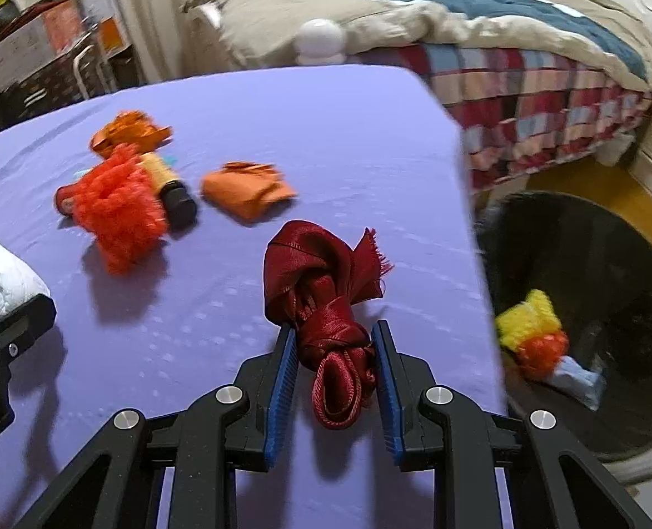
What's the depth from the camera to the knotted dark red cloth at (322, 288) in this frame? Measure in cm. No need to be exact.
11 centimetres.
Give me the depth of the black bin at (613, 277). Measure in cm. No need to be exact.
28 centimetres.
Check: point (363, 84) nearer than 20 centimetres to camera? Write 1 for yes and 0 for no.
0
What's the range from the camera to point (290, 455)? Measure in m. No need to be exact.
0.11 metres.
